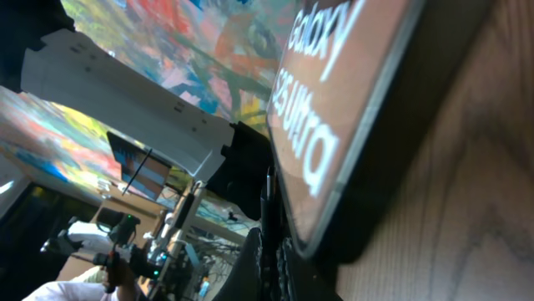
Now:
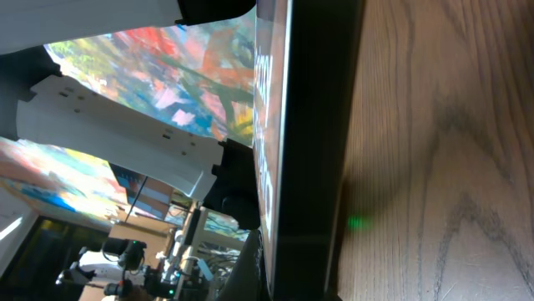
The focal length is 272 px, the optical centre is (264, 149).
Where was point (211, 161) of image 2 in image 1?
[221, 141]
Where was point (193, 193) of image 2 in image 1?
[199, 172]
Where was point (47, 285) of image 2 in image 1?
[32, 251]
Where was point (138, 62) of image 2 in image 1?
[150, 37]
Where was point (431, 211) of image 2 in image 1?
[450, 222]
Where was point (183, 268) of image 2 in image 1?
[171, 251]
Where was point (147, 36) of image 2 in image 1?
[162, 11]
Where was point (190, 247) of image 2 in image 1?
[180, 231]
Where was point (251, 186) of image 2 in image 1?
[259, 173]
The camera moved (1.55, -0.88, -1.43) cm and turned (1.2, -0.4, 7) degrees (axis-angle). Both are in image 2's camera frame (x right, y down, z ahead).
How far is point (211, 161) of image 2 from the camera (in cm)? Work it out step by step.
Match in image 1: (221, 141)
Lens distortion: small
Corrected for the turn = (221, 141) rotated by (-1.2, 0.4, -7) degrees = (223, 152)
Shift in x = 223 - 211 = 12 px
Pixels from centre = 223 - 264 = -41 px
Depth = (focal length * move right - pixels from centre * move ahead) / shift = (272 * 1.55 - (-41) * (-1.43)) / 12 = (421.6 - 58.63) / 12 = 362.97 / 12 = 30.2 cm
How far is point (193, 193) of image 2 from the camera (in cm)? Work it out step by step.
Match in image 1: (199, 172)
Lens distortion: small
Corrected for the turn = (199, 172) rotated by (-1.2, 0.4, -7) degrees = (204, 185)
Shift in x = 204 - 193 = 11 px
Pixels from centre = 204 - 264 = -60 px
Depth = (focal length * move right - pixels from centre * move ahead) / shift = (272 * 1.55 - (-60) * (-1.43)) / 11 = (421.6 - 85.8) / 11 = 335.8 / 11 = 30.5 cm
